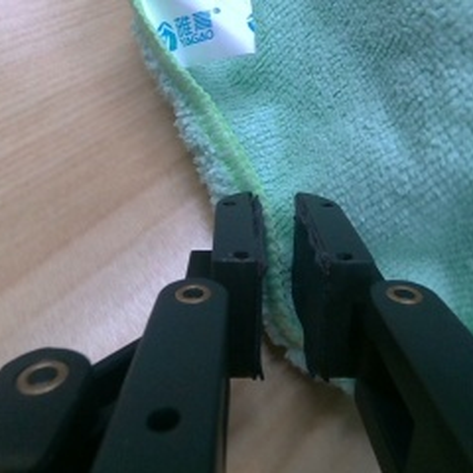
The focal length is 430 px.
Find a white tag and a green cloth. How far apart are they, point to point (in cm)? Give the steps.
White tag: at (203, 28), depth ≈ 12.2 cm
Green cloth: at (462, 115), depth ≈ 10.5 cm
Gap in the image plane ≈ 7.2 cm
Depth gap = 12.2 − 10.5 = 1.7 cm
Distance = √(gap in the image plane² + depth gap²) = √(7.2² + 1.7²) = 7.4 cm
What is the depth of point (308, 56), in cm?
11.8
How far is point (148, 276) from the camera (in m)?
0.108
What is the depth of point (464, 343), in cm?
6.0
